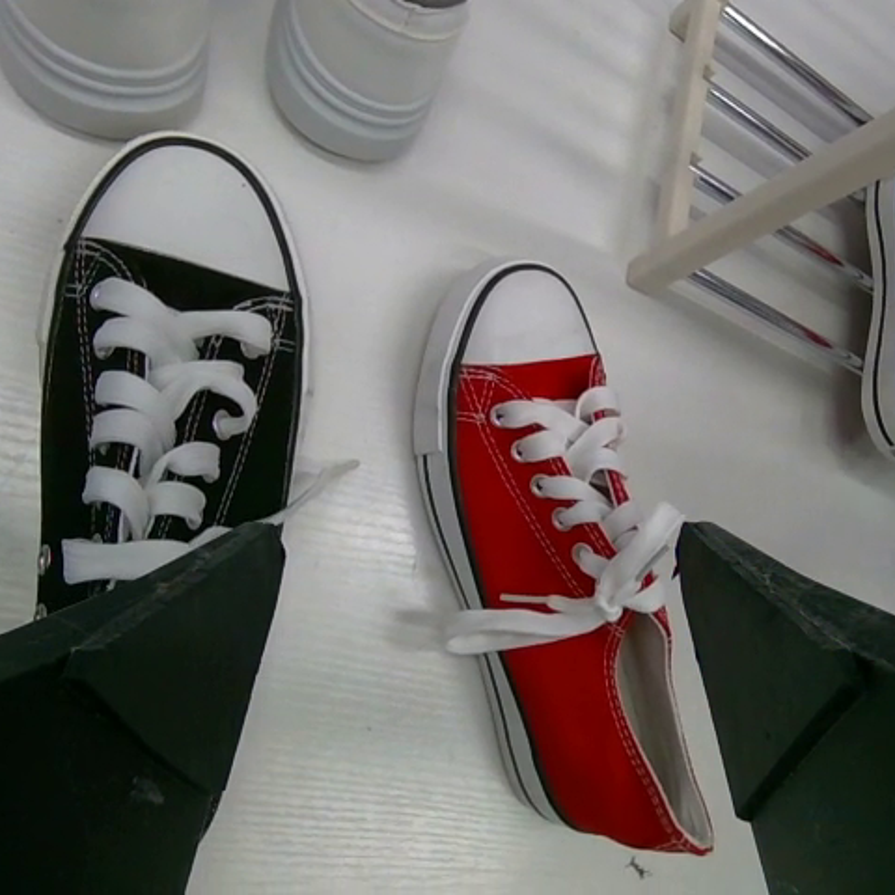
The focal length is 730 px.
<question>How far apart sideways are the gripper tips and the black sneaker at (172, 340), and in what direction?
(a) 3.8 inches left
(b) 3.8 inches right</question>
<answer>(a) 3.8 inches left</answer>
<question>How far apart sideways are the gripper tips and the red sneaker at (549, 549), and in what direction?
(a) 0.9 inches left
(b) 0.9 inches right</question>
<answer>(b) 0.9 inches right</answer>
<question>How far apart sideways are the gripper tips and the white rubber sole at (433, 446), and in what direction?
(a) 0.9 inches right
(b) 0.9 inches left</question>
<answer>(b) 0.9 inches left</answer>
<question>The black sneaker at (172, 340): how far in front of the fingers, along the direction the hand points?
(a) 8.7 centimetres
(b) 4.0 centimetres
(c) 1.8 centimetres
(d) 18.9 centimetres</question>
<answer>(a) 8.7 centimetres</answer>
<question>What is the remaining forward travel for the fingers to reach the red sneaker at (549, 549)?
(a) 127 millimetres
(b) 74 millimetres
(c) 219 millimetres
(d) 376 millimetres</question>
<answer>(b) 74 millimetres</answer>
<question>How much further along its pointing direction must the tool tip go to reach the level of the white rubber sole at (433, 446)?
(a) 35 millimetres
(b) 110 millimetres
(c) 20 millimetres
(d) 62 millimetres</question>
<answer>(b) 110 millimetres</answer>
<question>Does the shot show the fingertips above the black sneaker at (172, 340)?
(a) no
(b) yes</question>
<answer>(a) no</answer>
